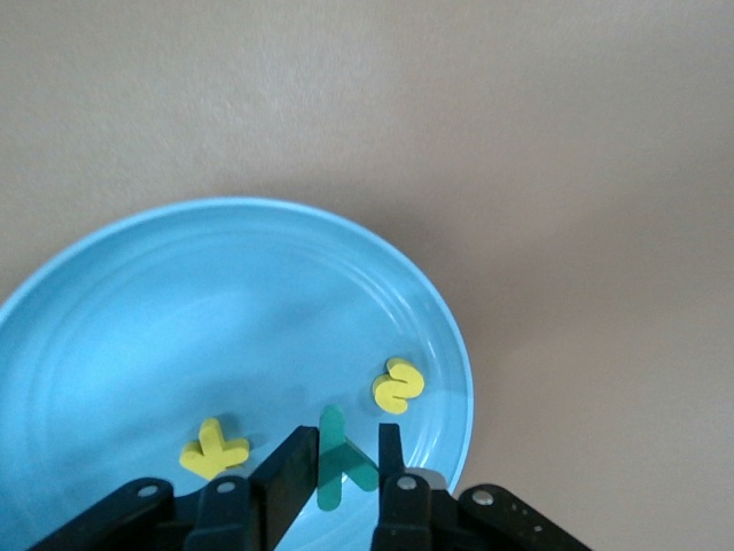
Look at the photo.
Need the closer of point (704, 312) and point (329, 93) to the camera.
Point (329, 93).
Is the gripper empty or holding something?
There is a green foam-like piece between its black jaws, so it appears to be holding something.
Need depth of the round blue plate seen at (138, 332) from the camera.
Approx. 0.176 m.
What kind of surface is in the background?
It is a plain, smooth beige-brown surface.
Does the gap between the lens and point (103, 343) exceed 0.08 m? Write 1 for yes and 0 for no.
1
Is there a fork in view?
No, there is no fork in view.
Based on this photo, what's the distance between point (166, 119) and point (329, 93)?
Approx. 0.065 m.
